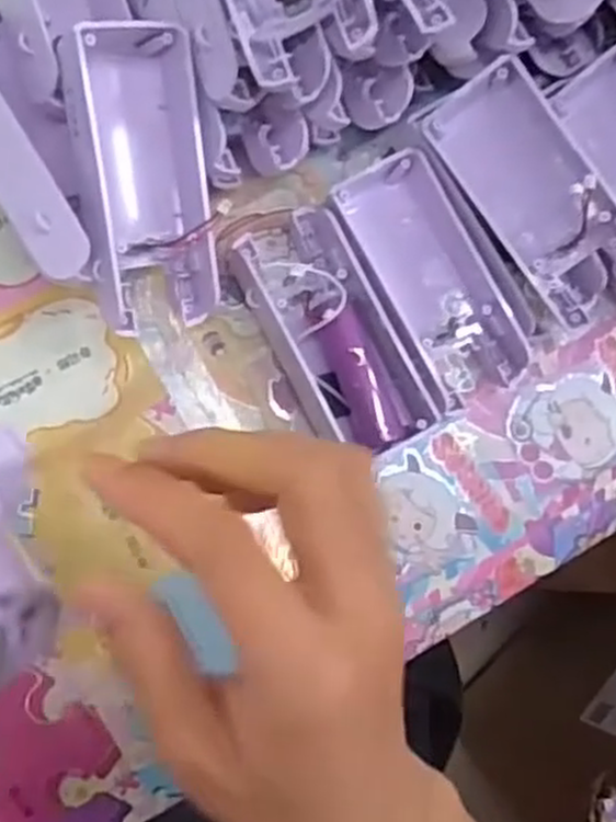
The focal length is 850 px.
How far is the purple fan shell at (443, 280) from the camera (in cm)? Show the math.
Edge pixels: (370, 166), (494, 389)
Physical size ≈ 11.1 cm
Apparent size = sqrt((494 - 370)^2 + (389 - 166)^2) = 255 px
Depth = focal length * physical size / apparent size = 850 * 11.1 / 255 = 37.0 cm
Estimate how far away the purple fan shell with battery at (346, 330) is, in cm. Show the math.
Edge pixels: (269, 216), (388, 449)
Physical size ≈ 11.2 cm
Apparent size = sqrt((388 - 269)^2 + (449 - 216)^2) = 262 px
Depth = focal length * physical size / apparent size = 850 * 11.2 / 262 = 36.3 cm
